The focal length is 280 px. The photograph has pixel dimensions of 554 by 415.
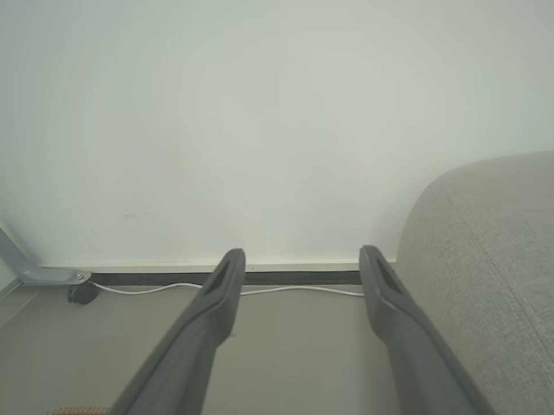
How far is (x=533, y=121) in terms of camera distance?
41.5cm

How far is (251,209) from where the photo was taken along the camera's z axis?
603mm

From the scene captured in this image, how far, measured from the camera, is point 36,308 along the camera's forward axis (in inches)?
30.80

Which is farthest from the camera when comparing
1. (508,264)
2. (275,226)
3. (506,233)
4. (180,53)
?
(275,226)

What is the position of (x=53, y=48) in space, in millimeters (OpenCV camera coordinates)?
(-376, -267, 512)

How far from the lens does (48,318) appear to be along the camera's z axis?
2.407 ft

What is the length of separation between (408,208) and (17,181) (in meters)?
0.862

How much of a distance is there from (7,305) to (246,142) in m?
0.793

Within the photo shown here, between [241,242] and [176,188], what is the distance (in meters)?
0.179

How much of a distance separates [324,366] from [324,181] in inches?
13.30

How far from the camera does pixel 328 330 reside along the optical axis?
0.549 metres

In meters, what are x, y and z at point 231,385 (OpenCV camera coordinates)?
(-0.081, 0.315, 0.486)

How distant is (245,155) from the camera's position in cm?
54.3

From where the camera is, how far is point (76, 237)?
745 millimetres

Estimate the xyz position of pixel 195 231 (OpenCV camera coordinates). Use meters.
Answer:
(-0.186, 0.057, 0.662)

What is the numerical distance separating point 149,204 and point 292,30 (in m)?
0.448

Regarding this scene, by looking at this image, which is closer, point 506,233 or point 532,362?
point 532,362

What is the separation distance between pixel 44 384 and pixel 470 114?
3.041 ft

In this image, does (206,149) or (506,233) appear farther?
(206,149)

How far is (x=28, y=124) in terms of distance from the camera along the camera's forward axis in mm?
597

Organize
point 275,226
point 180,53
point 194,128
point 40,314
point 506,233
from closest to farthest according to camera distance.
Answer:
point 506,233
point 180,53
point 194,128
point 275,226
point 40,314

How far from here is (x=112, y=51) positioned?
49.5 cm
